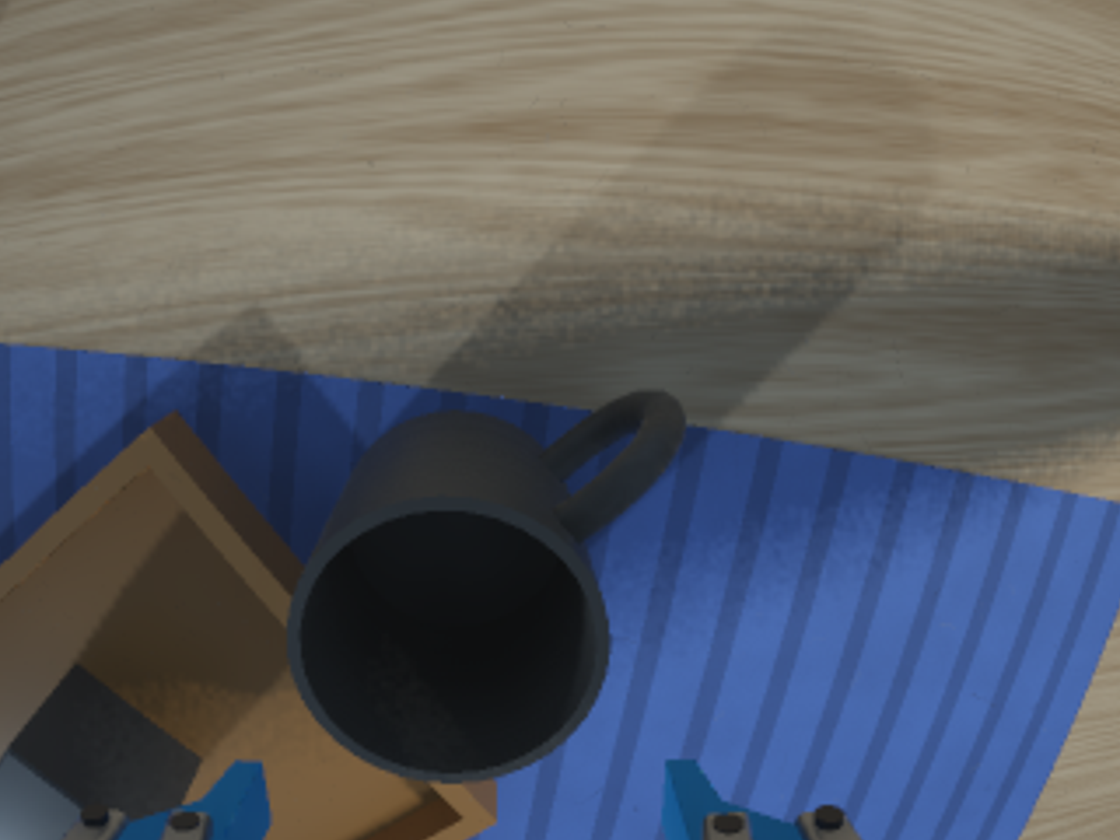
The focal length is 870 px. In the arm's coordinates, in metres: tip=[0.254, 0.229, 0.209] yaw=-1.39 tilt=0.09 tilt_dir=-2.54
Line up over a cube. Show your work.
Cube: at (71, 771)
Where the gripper would land: (469, 536)
Gap right in the picture ≈ -0.121 m
Gap up in the picture ≈ -0.054 m
Picture right, in the arm's axes = (cos(yaw), sin(yaw)) = (cos(-1.39), sin(-1.39)) = (0.180, -0.984)
Picture up, in the arm's axes = (-sin(yaw), cos(yaw)) = (0.984, 0.180)
Move = gap right · picture right + gap up · picture up = -0.121 · (0.180, -0.984) + (-0.054) · (0.984, 0.180) = (-0.075, 0.109) m
New position = tip + move = (0.254, 0.229) + (-0.075, 0.109) = (0.179, 0.338) m
Distance to move = √((-0.075)² + 0.109²) = 0.132 m
Lined up to begin with (within 0.02 m)? 0.132 ≥ 0.02, so no
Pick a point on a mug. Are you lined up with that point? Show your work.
Mug: at (463, 593)
Where the gripper would land: (469, 536)
Gap right in the picture ≈ -0.002 m
Gap up in the picture ≈ -0.018 m
Picture right, in the arm's axes = (cos(yaw), sin(yaw)) = (cos(-1.39), sin(-1.39)) = (0.180, -0.984)
Picture up, in the arm's axes = (-sin(yaw), cos(yaw)) = (0.984, 0.180)
Move = gap right · picture right + gap up · picture up = -0.002 · (0.180, -0.984) + (-0.018) · (0.984, 0.180) = (-0.018, -0.001) m
New position = tip + move = (0.254, 0.229) + (-0.018, -0.001) = (0.236, 0.228) m
Distance to move = √((-0.018)² + (-0.001)²) = 0.018 m
Lined up (within 0.02 m)? 0.018 < 0.02, so yes
